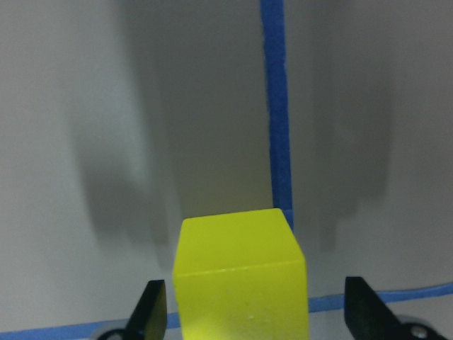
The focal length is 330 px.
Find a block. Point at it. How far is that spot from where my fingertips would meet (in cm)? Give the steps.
Where the fingertips would meet: at (253, 289), depth ≈ 16.0 cm
Block: at (239, 272), depth ≈ 12.1 cm
Ahead = object depth - fingertip depth = 12.1 - 16.0 = -3.9 cm
Right of the fingertips ≈ -0.8 cm
Down from the fingertips ≈ -2.0 cm
Total distance = √(ahead² + right² + down²) = √((-3.9)² + (-0.8)² + (-2.0)²) = 4.5 cm
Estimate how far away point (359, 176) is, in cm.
16.5
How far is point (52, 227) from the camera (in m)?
0.164
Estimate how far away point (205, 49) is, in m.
0.144
